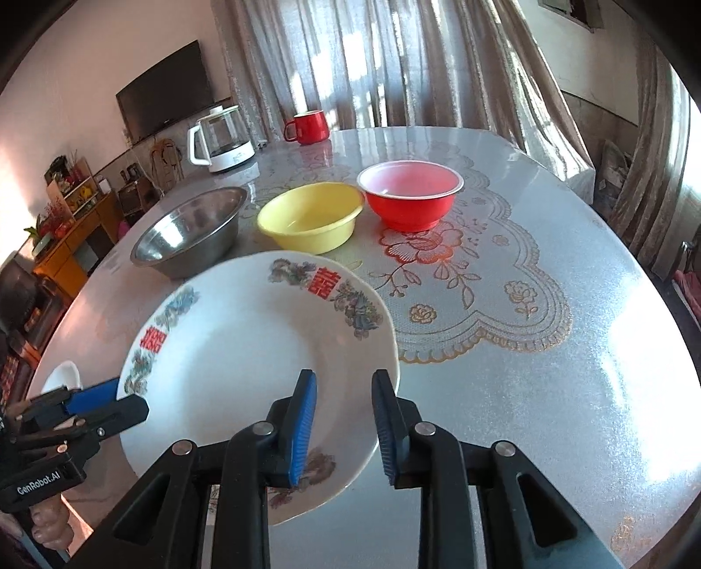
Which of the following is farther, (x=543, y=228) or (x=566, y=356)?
(x=543, y=228)

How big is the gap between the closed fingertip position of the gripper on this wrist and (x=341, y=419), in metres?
0.026

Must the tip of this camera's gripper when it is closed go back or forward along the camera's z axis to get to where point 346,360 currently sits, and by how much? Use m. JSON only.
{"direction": "forward", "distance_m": 0.026}

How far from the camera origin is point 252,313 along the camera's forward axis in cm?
20.4

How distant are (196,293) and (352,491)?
192mm

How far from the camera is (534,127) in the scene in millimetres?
1046

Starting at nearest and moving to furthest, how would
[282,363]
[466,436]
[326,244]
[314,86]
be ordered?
[466,436] → [282,363] → [326,244] → [314,86]

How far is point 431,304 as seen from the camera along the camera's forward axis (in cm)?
21.3

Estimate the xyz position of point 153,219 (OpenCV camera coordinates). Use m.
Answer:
(-0.447, -0.201, 0.492)

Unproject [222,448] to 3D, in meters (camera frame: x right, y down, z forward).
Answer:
(-0.038, 0.045, 0.070)

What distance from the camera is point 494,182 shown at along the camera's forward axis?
355mm

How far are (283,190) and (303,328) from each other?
324 mm

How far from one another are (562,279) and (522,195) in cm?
19.2

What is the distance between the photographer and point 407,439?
0.242 ft

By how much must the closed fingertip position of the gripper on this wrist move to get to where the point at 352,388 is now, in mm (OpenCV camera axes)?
(4, 9, 16)

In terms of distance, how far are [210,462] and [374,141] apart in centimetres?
67.4

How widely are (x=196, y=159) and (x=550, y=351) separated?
0.768 metres

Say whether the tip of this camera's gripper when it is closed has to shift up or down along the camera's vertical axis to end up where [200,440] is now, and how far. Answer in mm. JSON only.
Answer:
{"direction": "down", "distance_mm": 56}

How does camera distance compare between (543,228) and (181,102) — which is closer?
(543,228)

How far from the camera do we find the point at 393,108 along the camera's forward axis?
4.569ft

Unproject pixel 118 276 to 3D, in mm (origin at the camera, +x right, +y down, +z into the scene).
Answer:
(-397, -51, 349)

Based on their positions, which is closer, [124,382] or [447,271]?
[124,382]

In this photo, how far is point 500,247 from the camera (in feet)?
0.817

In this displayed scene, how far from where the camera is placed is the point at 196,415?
0.526 feet

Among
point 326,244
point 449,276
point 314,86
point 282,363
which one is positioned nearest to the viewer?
point 282,363

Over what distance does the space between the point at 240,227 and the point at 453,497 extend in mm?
386

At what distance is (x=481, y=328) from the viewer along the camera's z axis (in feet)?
0.620
